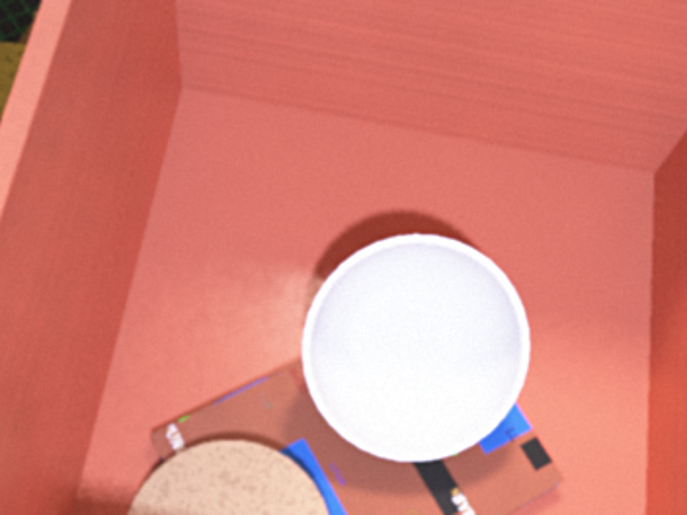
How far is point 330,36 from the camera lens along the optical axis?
525mm

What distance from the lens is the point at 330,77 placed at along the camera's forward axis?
0.555 meters

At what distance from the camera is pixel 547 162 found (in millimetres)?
587

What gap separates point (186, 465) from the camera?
46.3cm

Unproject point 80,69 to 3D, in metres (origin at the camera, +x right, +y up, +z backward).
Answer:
(-0.094, 0.067, -0.358)

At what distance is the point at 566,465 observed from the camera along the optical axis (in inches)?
19.81

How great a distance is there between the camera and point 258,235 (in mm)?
546

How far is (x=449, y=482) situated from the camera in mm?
482

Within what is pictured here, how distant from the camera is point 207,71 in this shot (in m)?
0.566

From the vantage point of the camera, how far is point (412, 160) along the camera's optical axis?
57.8 cm
